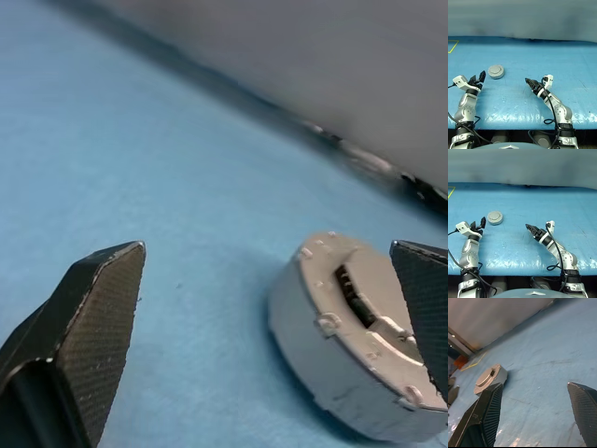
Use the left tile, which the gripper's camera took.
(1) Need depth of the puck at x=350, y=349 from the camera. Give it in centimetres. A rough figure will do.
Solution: 15 cm
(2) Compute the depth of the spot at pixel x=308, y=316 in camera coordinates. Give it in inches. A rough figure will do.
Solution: 7 in
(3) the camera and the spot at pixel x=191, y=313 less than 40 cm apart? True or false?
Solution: True
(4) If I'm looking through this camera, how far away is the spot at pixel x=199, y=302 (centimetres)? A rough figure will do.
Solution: 21 cm
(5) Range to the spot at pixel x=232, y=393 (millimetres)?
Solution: 173 mm
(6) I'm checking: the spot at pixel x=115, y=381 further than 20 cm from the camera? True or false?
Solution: False
